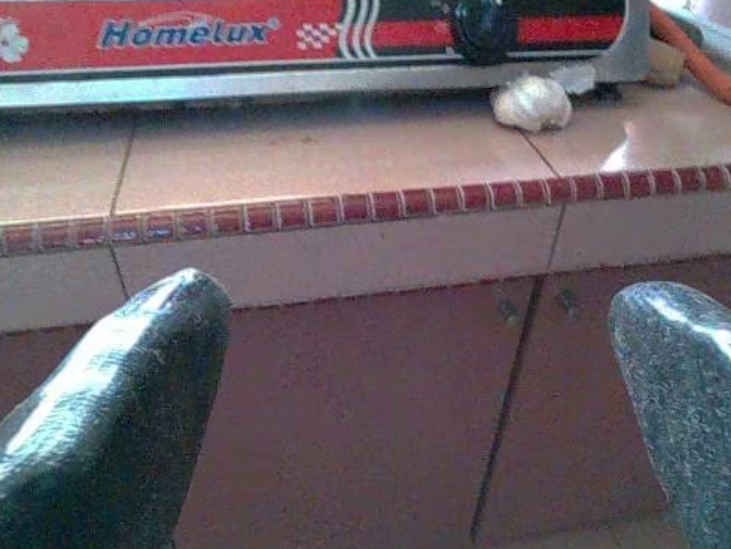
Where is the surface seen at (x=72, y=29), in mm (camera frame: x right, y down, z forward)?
(-190, -159, 384)

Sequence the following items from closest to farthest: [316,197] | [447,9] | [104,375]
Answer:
[104,375], [316,197], [447,9]

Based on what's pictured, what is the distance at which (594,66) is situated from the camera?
0.456 meters

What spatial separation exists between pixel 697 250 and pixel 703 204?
0.157 ft

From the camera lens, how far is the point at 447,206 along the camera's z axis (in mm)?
373

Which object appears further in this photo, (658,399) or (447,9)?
(447,9)

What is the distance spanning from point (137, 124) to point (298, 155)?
125mm

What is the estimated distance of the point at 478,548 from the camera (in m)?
0.858

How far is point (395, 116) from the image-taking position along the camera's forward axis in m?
0.446

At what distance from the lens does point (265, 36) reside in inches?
15.95

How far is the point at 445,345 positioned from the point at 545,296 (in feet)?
0.314

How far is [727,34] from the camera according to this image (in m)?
0.549

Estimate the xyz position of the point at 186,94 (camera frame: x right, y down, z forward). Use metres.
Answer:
(-0.122, -0.124, 0.407)

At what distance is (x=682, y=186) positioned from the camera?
40.5 centimetres

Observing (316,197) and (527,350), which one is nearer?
(316,197)

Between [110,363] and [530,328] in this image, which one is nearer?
[110,363]

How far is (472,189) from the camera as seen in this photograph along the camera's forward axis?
1.239 feet

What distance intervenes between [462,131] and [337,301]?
0.158m

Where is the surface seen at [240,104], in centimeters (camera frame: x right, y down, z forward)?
(-8.8, -12.0, 42.1)

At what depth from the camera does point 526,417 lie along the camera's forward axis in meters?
0.640

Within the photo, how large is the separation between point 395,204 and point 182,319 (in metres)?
0.294

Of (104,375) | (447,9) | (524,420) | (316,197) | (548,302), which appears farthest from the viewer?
(524,420)

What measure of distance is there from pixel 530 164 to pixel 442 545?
2.047 feet
